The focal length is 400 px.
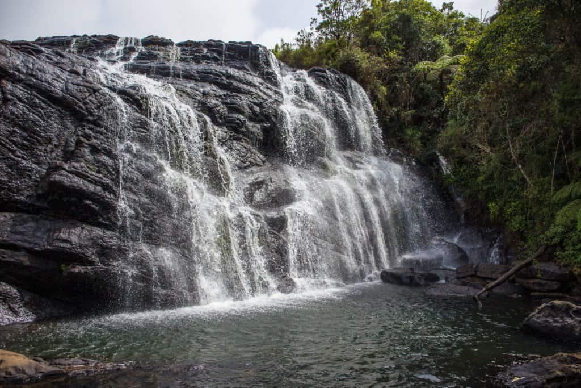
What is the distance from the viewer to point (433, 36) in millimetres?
28016

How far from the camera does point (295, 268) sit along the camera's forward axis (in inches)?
536

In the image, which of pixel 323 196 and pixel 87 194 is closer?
pixel 87 194

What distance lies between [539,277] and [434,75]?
589 inches

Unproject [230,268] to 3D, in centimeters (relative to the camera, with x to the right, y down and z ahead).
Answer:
(-179, 222, 1198)

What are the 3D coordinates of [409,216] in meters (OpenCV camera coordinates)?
(5.43, 1.01, 18.31)

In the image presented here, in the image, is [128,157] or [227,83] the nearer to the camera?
[128,157]

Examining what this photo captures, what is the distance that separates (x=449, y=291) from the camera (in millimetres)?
12188

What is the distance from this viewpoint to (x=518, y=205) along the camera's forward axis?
14648 millimetres

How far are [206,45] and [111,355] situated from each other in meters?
17.4

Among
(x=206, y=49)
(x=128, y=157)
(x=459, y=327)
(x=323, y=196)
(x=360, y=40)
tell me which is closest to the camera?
(x=459, y=327)

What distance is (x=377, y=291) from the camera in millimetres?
12703

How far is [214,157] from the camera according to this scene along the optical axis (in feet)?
47.5

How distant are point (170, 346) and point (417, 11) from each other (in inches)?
1111

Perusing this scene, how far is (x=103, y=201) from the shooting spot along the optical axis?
34.3ft

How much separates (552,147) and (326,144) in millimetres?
9514

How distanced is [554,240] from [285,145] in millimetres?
10777

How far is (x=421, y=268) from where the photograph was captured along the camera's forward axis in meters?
15.7

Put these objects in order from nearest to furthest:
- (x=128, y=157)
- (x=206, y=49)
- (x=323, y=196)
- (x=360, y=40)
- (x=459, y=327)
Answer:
(x=459, y=327) → (x=128, y=157) → (x=323, y=196) → (x=206, y=49) → (x=360, y=40)

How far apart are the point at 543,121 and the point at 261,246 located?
31.7 ft

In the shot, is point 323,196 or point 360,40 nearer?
point 323,196

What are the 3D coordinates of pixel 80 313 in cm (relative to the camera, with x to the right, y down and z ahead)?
(-500, 285, 954)

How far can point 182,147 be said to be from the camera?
44.9ft
